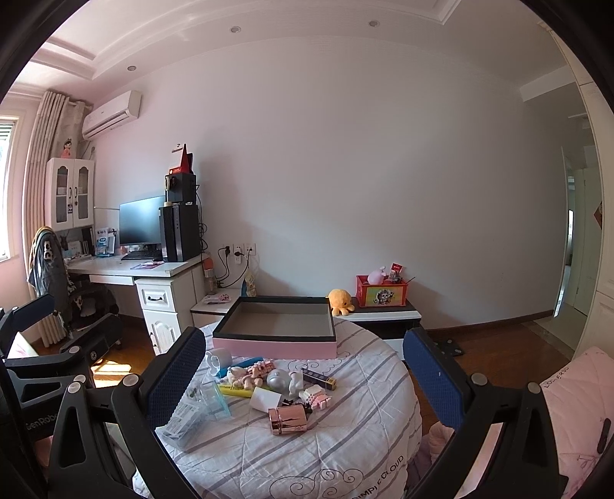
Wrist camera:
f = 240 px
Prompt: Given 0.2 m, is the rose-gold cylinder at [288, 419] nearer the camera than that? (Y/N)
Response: N

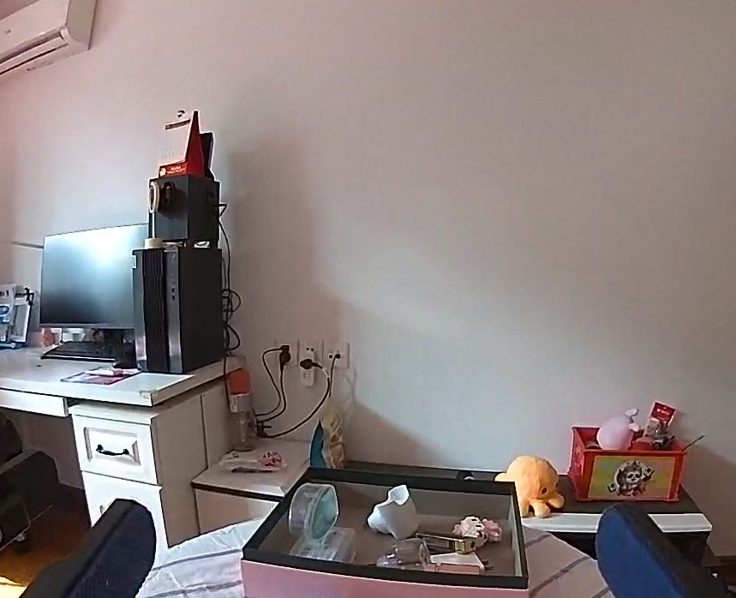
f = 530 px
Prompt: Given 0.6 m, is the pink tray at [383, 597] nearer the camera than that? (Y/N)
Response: Y

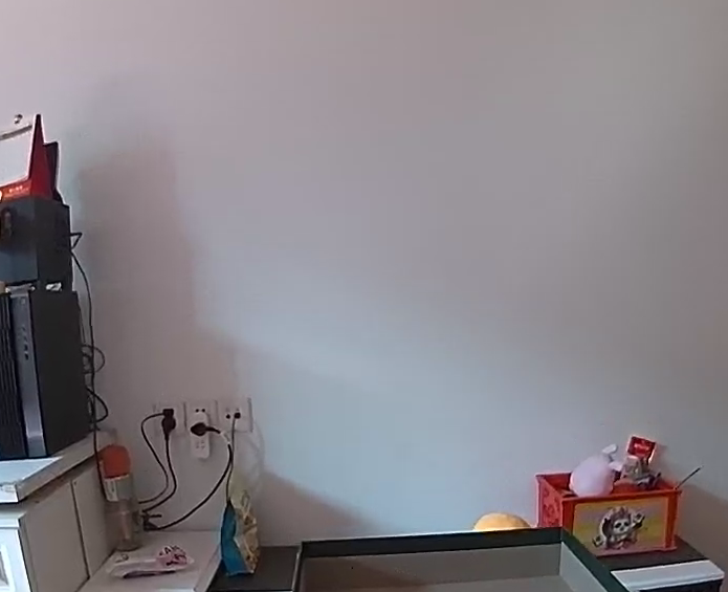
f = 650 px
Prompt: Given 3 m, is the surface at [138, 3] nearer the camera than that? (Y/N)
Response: Y

